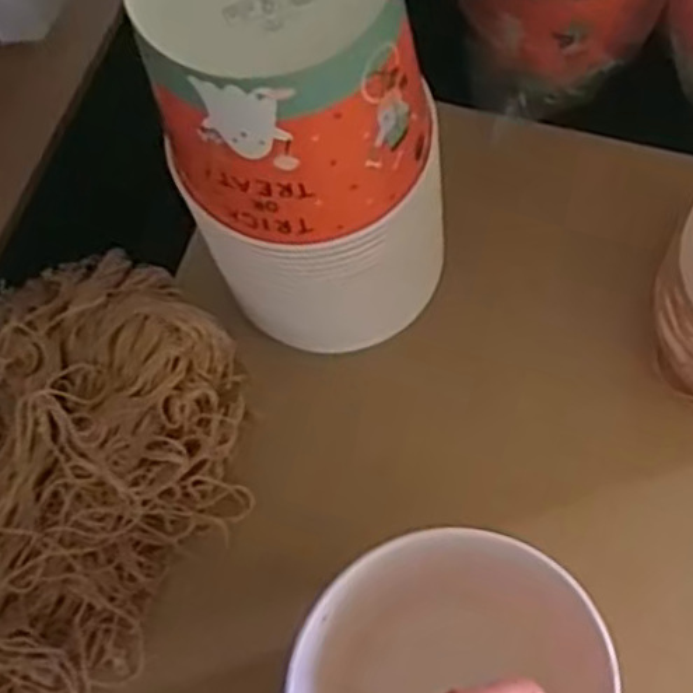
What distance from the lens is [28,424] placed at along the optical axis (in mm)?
624

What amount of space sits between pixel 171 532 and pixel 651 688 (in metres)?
0.33

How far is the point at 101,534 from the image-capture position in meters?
0.62

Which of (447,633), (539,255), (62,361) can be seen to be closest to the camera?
(447,633)

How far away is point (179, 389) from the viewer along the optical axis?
2.062 ft

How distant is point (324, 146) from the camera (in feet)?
1.56

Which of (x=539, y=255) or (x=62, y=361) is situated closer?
(x=62, y=361)

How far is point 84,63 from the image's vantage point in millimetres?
760

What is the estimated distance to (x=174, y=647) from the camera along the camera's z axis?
632 mm

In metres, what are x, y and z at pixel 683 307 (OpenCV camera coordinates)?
(0.224, -0.026, 0.598)

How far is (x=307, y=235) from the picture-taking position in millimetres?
535

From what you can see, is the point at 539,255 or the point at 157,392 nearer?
the point at 157,392

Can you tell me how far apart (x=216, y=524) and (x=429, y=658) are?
17.0 cm

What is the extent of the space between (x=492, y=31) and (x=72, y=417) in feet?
1.37

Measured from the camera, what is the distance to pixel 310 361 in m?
0.72

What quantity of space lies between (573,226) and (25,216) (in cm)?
43.4

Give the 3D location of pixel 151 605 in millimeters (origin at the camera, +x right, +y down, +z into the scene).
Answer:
(-122, 165, 627)

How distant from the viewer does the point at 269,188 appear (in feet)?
1.64

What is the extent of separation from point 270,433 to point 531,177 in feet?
0.95

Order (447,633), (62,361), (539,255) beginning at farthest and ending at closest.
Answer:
(539,255) > (62,361) > (447,633)

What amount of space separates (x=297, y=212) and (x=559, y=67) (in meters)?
0.31

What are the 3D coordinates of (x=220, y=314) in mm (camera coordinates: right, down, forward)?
(-88, -24, 692)
